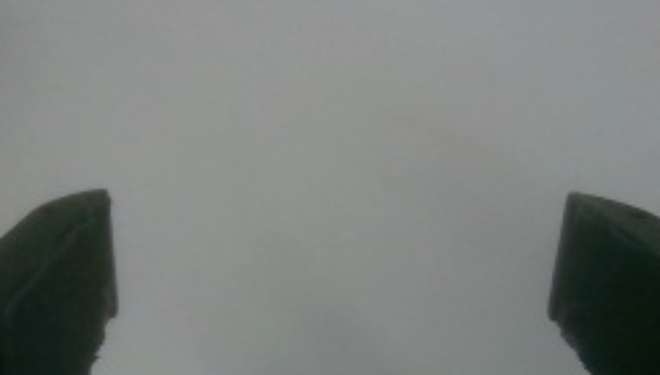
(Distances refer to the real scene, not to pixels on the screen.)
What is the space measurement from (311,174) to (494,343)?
90 millimetres

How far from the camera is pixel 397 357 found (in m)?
0.185

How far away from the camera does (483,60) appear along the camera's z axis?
0.271 meters

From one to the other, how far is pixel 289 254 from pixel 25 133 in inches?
5.20

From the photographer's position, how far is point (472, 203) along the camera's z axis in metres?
0.222

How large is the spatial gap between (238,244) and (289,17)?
13.4cm

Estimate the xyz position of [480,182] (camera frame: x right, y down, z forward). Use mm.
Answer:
(57, -2, 228)

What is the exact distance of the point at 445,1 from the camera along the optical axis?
0.298 metres

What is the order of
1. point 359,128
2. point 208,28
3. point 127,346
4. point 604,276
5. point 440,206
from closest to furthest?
point 604,276 → point 127,346 → point 440,206 → point 359,128 → point 208,28

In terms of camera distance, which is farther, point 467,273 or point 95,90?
point 95,90

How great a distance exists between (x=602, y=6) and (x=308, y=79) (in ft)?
0.491

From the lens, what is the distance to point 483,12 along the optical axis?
0.961 feet

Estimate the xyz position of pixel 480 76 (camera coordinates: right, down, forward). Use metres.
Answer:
(0.066, -0.049, 0.264)

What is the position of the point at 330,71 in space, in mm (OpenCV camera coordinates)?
(-1, -53, 267)

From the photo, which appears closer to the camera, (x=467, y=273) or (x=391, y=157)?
(x=467, y=273)

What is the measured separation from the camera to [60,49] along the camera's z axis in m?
0.279

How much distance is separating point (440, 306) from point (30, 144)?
17.9 cm

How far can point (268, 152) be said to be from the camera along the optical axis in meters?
0.237

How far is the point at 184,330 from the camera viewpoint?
0.623ft

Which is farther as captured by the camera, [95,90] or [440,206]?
[95,90]

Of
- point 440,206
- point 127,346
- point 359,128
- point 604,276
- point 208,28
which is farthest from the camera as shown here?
point 208,28

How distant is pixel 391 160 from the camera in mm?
234

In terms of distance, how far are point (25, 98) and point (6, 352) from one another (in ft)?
0.756
